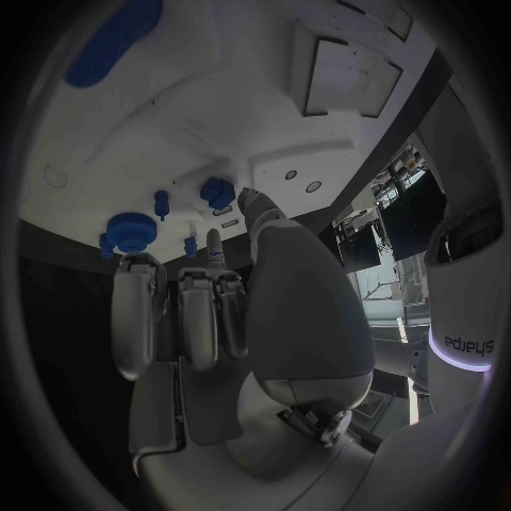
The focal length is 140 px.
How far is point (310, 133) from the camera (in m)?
0.102
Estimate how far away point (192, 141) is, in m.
0.083
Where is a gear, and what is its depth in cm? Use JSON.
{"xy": [131, 230], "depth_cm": 11.9}
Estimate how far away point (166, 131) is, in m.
0.069
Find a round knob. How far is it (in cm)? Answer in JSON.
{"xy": [218, 192], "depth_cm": 11.7}
